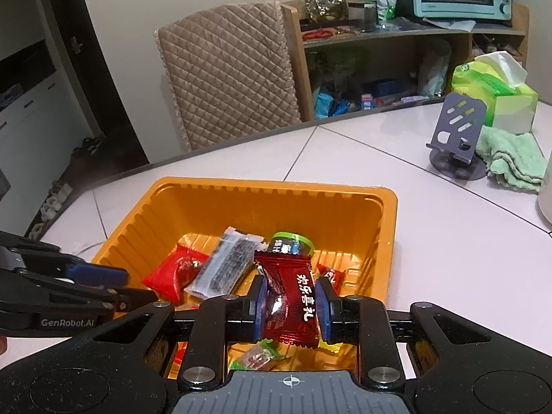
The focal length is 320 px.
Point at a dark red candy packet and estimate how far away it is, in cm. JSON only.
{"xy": [290, 321], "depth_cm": 13.1}
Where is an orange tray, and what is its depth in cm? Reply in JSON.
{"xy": [349, 223], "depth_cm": 29.4}
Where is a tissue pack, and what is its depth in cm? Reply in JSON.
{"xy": [494, 79], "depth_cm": 38.3}
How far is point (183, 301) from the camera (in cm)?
28.9
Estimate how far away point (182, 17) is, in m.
1.013
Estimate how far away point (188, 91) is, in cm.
99.5
